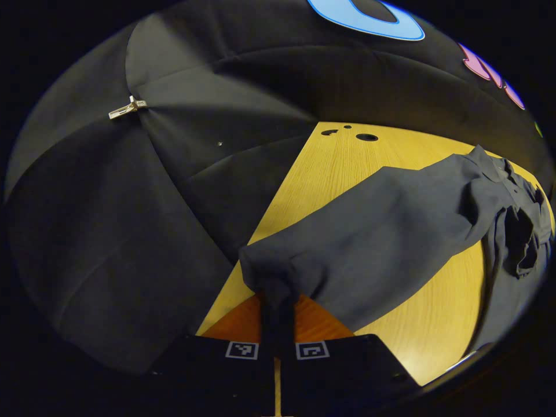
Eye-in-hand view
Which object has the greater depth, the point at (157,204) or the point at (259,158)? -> point at (259,158)
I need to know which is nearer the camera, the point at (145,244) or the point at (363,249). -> point at (363,249)
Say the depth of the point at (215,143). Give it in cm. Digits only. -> 48.0
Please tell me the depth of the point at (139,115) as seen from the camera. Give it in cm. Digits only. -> 31.8
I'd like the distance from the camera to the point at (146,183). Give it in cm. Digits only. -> 39.2
